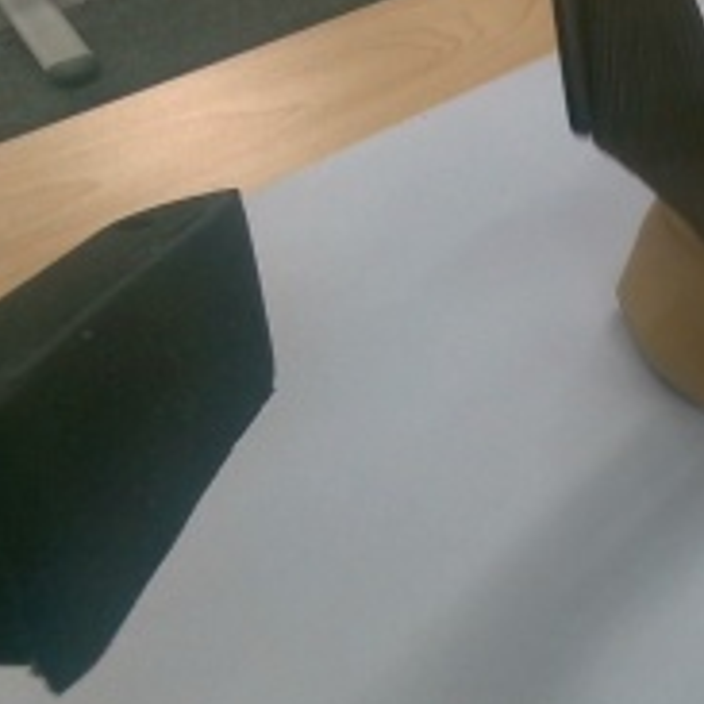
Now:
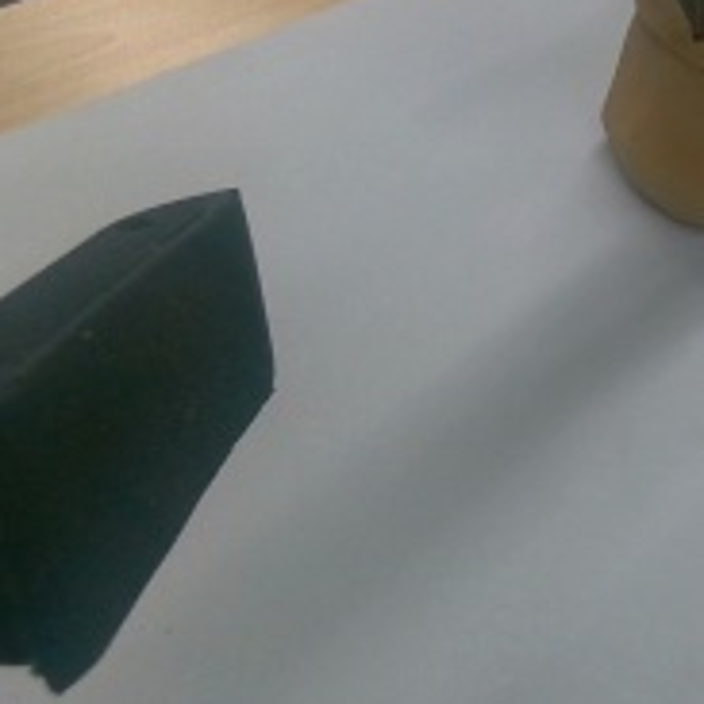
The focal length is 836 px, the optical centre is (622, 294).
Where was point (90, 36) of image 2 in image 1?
[73, 183]
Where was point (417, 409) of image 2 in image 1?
[429, 644]
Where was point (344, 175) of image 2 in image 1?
[345, 357]
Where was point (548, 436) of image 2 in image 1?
[570, 672]
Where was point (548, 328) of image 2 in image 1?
[566, 538]
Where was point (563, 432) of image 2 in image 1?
[586, 666]
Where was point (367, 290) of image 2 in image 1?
[373, 498]
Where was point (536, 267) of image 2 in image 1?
[552, 463]
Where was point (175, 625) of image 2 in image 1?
out of view
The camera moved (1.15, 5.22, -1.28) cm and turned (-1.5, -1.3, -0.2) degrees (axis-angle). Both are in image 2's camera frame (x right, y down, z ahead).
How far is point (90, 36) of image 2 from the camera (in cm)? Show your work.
Match in image 1: (73, 183)
Lens distortion: small
Without the rotation = (73, 183) rotated by (1.5, 1.3, 0.2) degrees = (98, 161)
Parallax in y = 161 − 36 = 125 px
Pixels from centre = 161 − 294 = -133 px
Depth = (focal length × move down − pixels from centre × move ahead) / parallax = (836 × 5.22 − (-133) × (-1.28)) / 125 = (4363.92 − 170.24) / 125 = 4193.68 / 125 = 33.5 cm
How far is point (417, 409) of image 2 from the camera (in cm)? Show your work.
Match in image 1: (429, 644)
Lens distortion: small
Without the rotation = (429, 644) rotated by (1.5, 1.3, 0.2) degrees = (450, 616)
Parallax in y = 616 − 409 = 207 px
Pixels from centre = 616 − 294 = 322 px
Depth = (focal length × move down − pixels from centre × move ahead) / parallax = (836 × 5.22 − 322 × (-1.28)) / 207 = (4363.92 − (-412.16)) / 207 = 4776.08 / 207 = 23.1 cm
